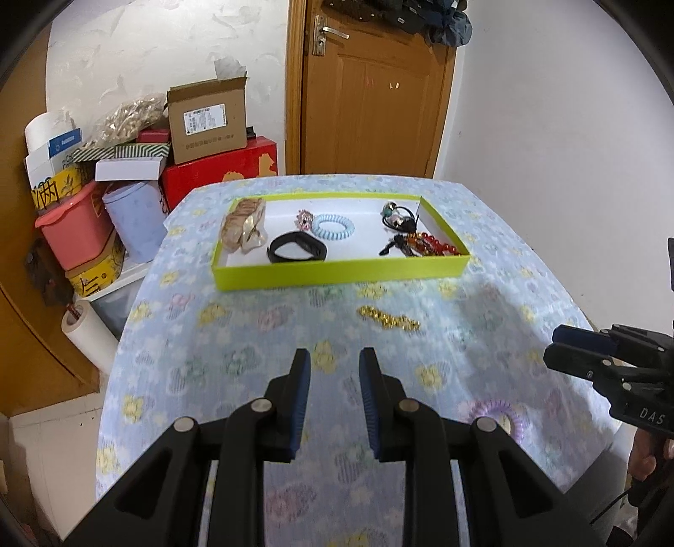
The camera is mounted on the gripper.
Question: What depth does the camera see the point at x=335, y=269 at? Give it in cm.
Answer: Its depth is about 24.7 centimeters.

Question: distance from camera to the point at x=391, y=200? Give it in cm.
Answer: The depth is 36.5 centimeters.

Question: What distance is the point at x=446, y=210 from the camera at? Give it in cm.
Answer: Maybe 41.1 centimeters.

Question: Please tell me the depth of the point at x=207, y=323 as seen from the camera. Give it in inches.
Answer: I'd estimate 8.6 inches.

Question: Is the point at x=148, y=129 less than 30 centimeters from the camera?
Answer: no

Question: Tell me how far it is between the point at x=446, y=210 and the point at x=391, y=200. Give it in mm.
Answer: approx 123 millimeters

